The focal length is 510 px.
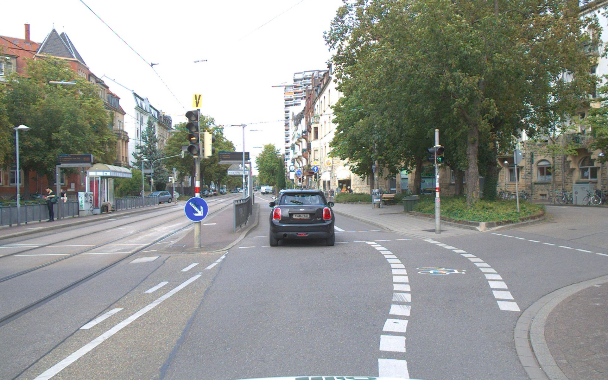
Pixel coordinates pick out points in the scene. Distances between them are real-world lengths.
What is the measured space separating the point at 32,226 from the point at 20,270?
1356 cm

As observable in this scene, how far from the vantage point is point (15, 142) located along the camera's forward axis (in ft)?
144

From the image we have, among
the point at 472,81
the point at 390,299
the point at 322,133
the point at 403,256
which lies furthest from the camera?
the point at 322,133

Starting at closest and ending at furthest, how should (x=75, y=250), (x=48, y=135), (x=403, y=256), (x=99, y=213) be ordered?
(x=403, y=256), (x=75, y=250), (x=99, y=213), (x=48, y=135)

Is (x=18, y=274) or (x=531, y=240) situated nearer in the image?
(x=18, y=274)

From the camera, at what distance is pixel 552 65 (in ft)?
61.3

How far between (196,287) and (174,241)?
7.37 metres

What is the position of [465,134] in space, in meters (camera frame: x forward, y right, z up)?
(23.47, 7.16, 2.32)

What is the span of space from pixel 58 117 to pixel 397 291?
1812 inches

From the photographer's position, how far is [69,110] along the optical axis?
149 feet

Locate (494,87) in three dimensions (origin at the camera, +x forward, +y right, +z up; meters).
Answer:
(21.77, 7.91, 4.03)

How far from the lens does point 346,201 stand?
44820mm

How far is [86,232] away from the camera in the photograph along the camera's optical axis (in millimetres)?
19715

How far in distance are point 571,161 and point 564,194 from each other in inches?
244

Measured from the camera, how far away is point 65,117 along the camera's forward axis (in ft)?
147

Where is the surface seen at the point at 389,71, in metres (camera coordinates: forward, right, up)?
(21.73, 3.41, 4.67)

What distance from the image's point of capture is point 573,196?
3962 centimetres

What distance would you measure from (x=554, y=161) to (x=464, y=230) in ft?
114

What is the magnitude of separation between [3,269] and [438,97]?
16162mm

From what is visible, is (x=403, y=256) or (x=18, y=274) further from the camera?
(x=403, y=256)

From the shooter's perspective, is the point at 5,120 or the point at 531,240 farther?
the point at 5,120

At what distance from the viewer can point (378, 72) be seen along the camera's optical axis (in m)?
18.6

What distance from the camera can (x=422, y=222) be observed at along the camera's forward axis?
2101 cm
